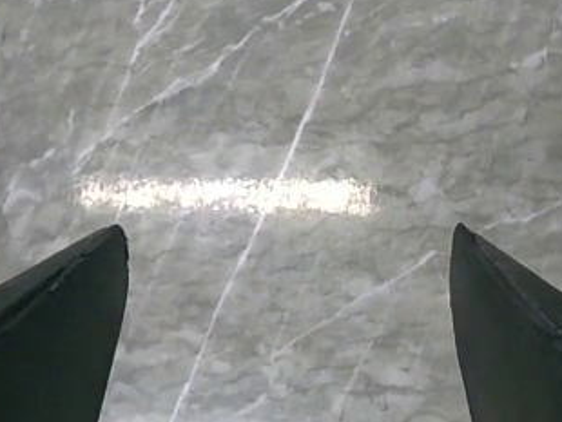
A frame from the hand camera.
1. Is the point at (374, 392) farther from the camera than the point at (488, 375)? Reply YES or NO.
YES
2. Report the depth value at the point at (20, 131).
Looks like 40.9 cm.
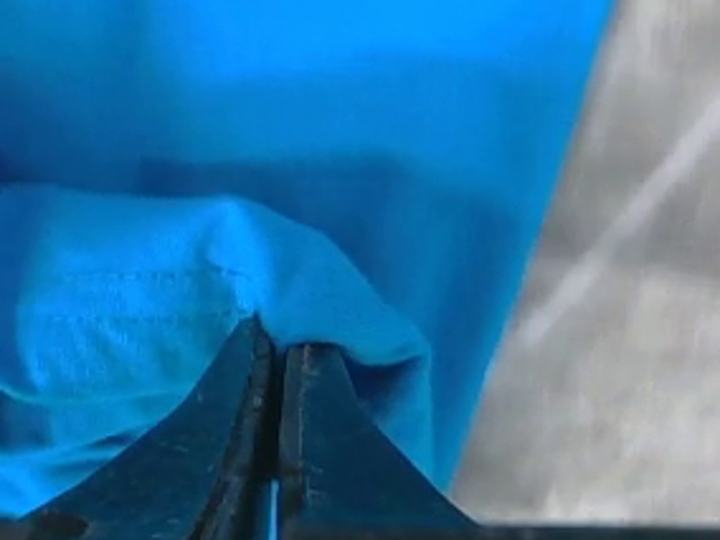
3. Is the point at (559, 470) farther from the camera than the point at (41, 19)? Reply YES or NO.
YES
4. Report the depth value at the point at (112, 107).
Looks like 17.1 cm.
